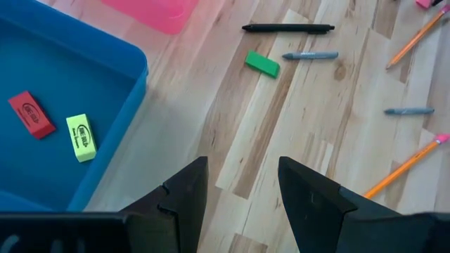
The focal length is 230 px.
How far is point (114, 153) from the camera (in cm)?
25.7
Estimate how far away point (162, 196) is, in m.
0.067
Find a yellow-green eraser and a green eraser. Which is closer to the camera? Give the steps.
Yellow-green eraser: at (80, 137), depth ≈ 24.3 cm
Green eraser: at (261, 63), depth ≈ 30.9 cm
Depths: 24.3 < 30.9
Closer to the camera: yellow-green eraser
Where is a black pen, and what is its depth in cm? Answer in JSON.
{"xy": [288, 28], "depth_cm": 32.7}
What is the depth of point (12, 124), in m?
0.240
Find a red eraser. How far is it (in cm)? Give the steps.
Position in the image: (31, 114)
Edges: (17, 94), (46, 136)
Size in the image = sqrt((46 - 17)^2 + (136 - 94)^2) = 51 px
Real size ≈ 5.2 cm
Distance from the camera = focal length * real size / size in the image = 230 * 5.2 / 51 = 23.5 cm
